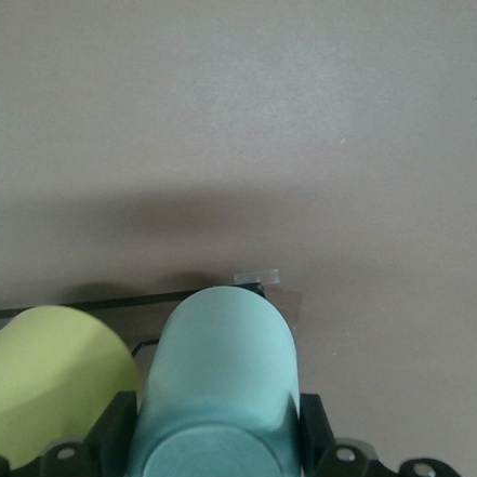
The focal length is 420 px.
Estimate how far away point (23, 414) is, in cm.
15.1
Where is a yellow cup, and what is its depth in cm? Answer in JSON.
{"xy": [18, 379], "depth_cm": 16.2}
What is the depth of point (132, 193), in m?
0.266
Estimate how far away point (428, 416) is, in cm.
32.0
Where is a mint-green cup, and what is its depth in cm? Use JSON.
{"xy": [220, 389], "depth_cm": 13.3}
